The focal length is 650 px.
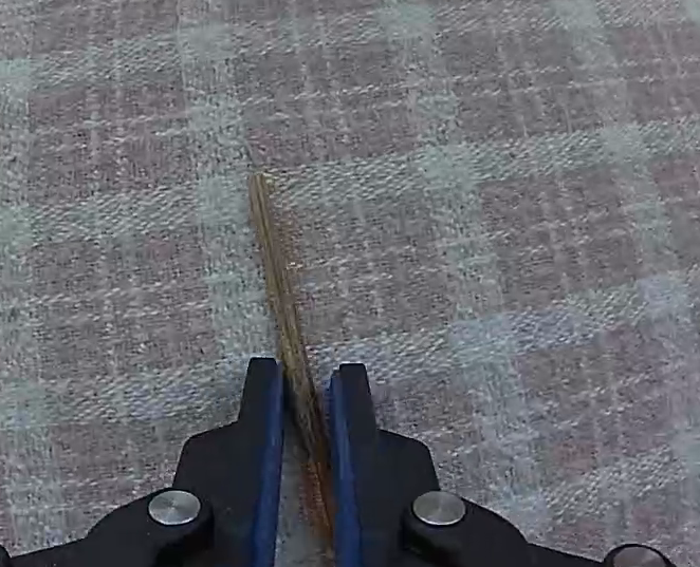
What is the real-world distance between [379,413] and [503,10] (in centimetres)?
10.5

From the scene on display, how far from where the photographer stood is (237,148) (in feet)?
0.449

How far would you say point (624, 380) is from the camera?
138mm

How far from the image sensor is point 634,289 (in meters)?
0.142

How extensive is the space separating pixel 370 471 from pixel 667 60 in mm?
139

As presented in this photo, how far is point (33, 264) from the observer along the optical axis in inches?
4.95

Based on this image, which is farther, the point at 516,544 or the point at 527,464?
the point at 527,464

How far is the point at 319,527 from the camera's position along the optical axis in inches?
4.87

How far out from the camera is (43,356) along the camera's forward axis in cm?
12.2

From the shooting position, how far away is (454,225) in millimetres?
140

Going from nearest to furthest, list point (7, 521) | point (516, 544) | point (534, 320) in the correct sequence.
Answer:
point (516, 544)
point (7, 521)
point (534, 320)

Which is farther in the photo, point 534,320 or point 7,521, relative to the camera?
point 534,320

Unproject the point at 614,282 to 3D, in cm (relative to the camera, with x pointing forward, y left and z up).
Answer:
(14.2, -6.1, -0.1)

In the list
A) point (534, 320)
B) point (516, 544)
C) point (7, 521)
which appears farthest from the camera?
point (534, 320)

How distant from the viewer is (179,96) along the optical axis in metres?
0.138

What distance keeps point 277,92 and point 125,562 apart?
10.5cm

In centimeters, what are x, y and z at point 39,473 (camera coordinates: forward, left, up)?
(11.8, 6.2, -4.0)

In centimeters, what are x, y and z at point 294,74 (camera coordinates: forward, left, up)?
(14.2, 1.2, 4.8)

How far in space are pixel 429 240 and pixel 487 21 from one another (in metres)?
0.061

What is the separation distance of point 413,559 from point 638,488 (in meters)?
0.082

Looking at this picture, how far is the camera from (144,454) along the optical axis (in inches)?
4.79

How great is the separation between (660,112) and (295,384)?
0.115 metres
